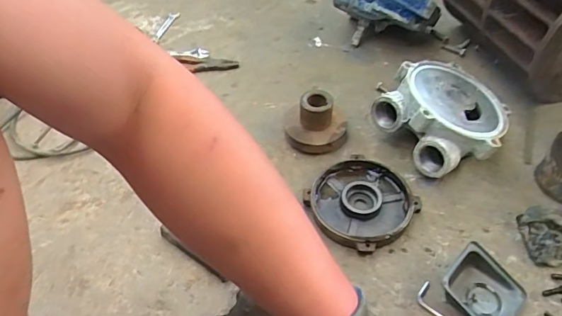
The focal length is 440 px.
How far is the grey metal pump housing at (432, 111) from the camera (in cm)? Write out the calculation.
Edges: (399, 66), (492, 154)
Real size ≈ 23.5 cm
Size in the image = √((492 - 399)² + (154 - 66)²) = 128 px
Depth = focal length · real size / size in the image = 440 · 23.5 / 128 = 80.8 cm
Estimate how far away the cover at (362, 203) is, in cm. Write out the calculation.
Edges: (328, 168), (396, 239)
Real size ≈ 16.3 cm
Size in the image = √((396 - 328)² + (239 - 168)²) = 98 px
Depth = focal length · real size / size in the image = 440 · 16.3 / 98 = 73.2 cm
